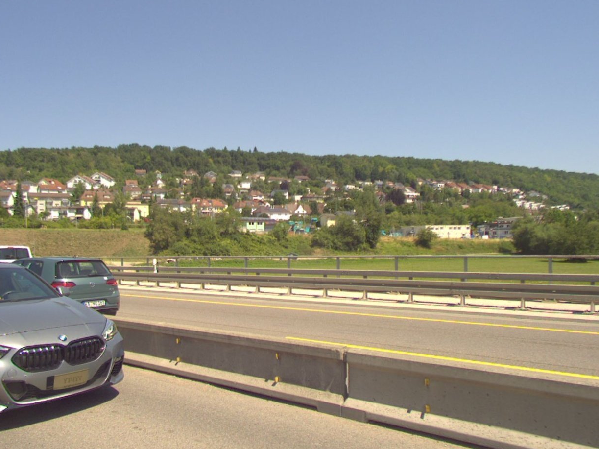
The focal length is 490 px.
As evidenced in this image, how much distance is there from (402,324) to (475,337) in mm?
1955

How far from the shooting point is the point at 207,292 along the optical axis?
17.5 meters

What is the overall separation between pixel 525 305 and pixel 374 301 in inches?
146

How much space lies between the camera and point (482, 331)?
949 centimetres

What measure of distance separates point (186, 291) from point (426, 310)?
9.36 m

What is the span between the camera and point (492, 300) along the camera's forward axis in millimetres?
13361

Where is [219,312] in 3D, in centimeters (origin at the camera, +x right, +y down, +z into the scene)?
(-207, 219, 1232)

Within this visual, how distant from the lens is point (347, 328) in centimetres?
974

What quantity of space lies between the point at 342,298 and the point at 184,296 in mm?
5904

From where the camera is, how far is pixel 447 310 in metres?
12.1

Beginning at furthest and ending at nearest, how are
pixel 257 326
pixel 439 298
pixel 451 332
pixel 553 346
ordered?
pixel 439 298
pixel 257 326
pixel 451 332
pixel 553 346

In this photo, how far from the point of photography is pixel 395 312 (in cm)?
1239

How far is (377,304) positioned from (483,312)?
2.68 metres

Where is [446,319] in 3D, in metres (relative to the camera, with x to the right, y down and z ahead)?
(3.18, 2.03, 11.09)

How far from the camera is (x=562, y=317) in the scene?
10831 mm

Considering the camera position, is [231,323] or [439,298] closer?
[231,323]

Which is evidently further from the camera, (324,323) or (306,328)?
(324,323)

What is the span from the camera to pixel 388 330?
30.5 feet

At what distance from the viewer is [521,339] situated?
8.48 meters

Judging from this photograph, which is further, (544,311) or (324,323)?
(544,311)

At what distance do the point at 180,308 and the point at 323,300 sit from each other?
4.19 m

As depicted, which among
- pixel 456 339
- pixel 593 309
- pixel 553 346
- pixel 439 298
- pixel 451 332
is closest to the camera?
pixel 553 346

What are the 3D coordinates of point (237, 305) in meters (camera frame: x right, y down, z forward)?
(-1.83, 2.29, 13.99)
